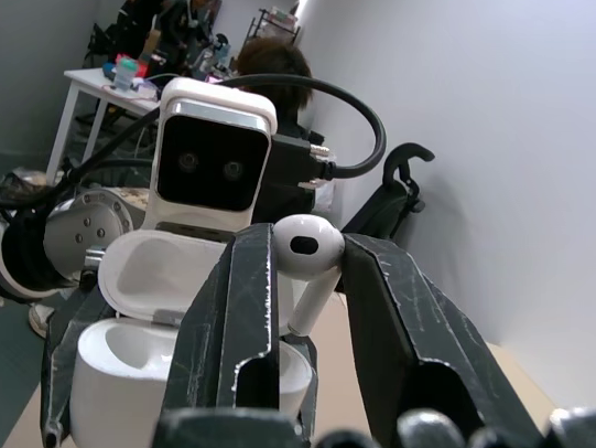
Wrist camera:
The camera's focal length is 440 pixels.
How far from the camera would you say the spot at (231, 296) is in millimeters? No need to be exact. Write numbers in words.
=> Sixty-eight millimetres.
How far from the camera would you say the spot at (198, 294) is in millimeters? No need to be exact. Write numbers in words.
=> Seventy-one millimetres.
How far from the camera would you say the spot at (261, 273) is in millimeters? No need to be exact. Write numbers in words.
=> Seventy-three millimetres.
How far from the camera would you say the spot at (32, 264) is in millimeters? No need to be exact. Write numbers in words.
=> Two hundred eighty millimetres.
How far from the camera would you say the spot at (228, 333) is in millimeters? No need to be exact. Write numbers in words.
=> Sixty-two millimetres.
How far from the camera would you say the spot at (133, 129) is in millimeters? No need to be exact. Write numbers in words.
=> Two hundred fifty-seven millimetres.
